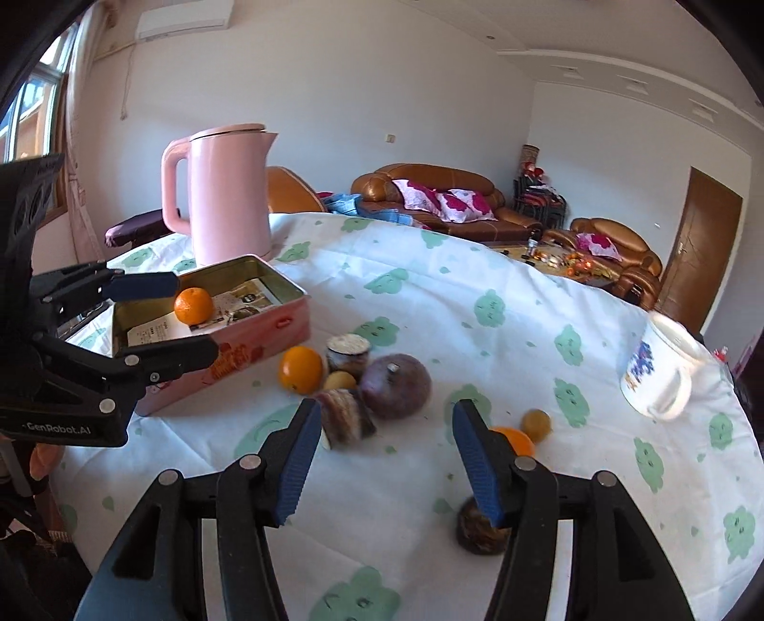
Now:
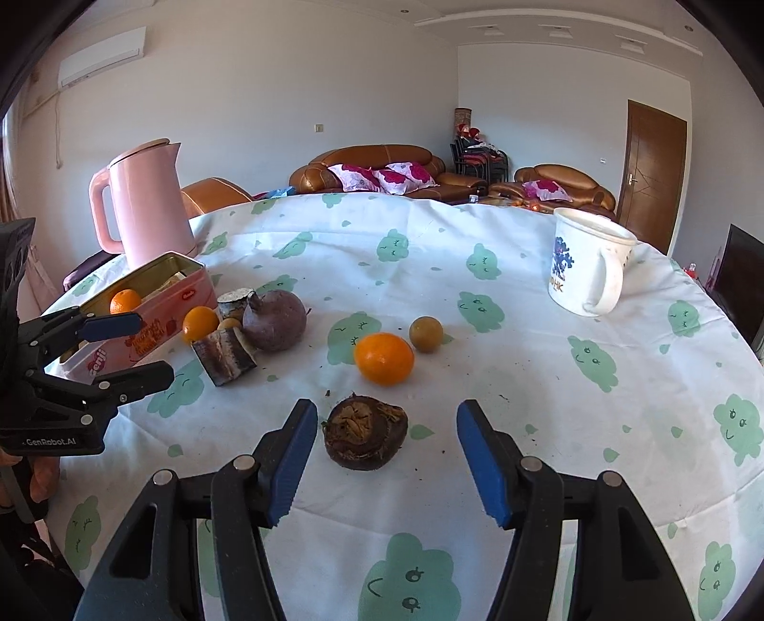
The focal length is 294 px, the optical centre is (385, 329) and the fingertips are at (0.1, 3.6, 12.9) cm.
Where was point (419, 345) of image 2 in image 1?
[532, 436]
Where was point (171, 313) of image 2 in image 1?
[261, 340]
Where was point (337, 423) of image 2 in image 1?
[477, 518]
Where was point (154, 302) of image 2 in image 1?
[244, 326]
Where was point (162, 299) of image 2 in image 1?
[254, 324]
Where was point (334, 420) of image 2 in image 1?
[473, 513]
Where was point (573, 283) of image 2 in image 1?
[646, 388]
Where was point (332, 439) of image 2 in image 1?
[471, 532]
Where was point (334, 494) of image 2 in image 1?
[457, 575]
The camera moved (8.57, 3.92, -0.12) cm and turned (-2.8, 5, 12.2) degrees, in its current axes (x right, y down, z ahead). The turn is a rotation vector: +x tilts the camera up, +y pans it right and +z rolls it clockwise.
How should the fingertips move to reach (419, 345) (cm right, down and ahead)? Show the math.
In image 1: (532, 436)
Lens distortion: too large to triangulate
Depth by eye: about 21.5 cm
Right of the camera = (x - centre x) * depth / focal length = (419 - 385) * 21.5 / 294 = 2.5 cm
Down from the camera = (y - centre y) * depth / focal length = (345 - 329) * 21.5 / 294 = 1.2 cm
From the fingertips = (right, down, depth) - fingertips = (2.5, 1.2, 21.5) - (0.1, 3.6, 12.9) = (2.4, -2.4, 8.6) cm
Between the fingers? no
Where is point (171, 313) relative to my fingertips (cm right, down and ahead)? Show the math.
In image 1: (261, 340)
Lens distortion: too large to triangulate
Depth by eye: about 23.7 cm
Right of the camera: about -21.4 cm
Down from the camera: about -1.6 cm
From the fingertips = (right, down, depth) - fingertips = (-21.4, -1.6, 23.7) - (0.1, 3.6, 12.9) = (-21.5, -5.2, 10.8) cm
Between the fingers? no
